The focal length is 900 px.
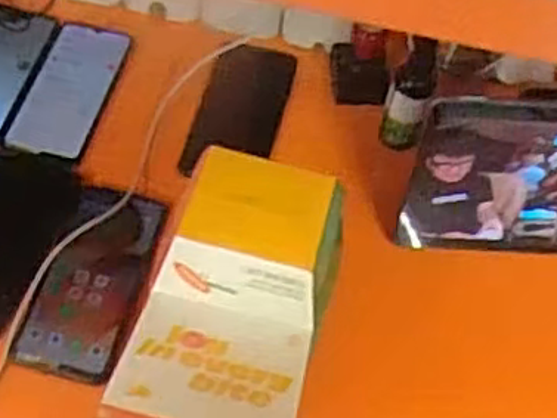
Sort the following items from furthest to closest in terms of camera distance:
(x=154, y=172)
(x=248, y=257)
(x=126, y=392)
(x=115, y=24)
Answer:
(x=115, y=24) > (x=154, y=172) > (x=248, y=257) > (x=126, y=392)

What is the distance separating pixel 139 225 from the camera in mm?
733

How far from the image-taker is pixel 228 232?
1.869 ft

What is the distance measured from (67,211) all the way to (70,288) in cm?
8.9

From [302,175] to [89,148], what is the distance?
27.4 centimetres

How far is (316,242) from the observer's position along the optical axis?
0.571 meters

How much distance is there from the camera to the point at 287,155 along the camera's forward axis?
822 millimetres

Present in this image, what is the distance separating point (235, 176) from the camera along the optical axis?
0.593 metres

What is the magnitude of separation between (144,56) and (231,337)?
0.387m

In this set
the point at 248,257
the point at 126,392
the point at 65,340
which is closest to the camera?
the point at 126,392

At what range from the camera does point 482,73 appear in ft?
2.864

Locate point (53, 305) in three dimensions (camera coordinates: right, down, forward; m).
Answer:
(-0.177, 0.076, 0.702)

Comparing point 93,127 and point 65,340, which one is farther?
point 93,127

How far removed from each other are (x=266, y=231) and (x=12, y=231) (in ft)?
0.920

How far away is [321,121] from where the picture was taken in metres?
0.842

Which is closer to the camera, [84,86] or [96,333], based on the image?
[96,333]

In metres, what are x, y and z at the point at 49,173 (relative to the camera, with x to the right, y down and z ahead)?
(-0.201, -0.031, 0.782)

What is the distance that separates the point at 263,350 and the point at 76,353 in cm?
19.6

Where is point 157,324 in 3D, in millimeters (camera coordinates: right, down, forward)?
(-77, 73, 569)

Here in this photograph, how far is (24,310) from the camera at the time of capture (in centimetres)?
69.4

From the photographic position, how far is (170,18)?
904 mm

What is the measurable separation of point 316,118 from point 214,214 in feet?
0.958

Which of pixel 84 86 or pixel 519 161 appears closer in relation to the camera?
pixel 519 161
